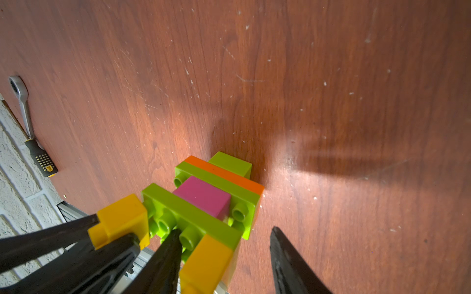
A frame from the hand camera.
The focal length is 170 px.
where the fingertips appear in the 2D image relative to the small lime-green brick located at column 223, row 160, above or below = Below.
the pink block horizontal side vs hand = Left.
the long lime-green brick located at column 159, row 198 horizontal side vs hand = Left.
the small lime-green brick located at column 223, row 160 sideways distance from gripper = 0.2 in to the left.
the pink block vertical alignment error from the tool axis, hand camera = 0.7 in up.
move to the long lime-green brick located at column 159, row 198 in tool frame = 1.5 in to the left, 0.8 in up, 0.3 in forward.
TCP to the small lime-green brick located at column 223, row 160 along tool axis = 2.0 in.
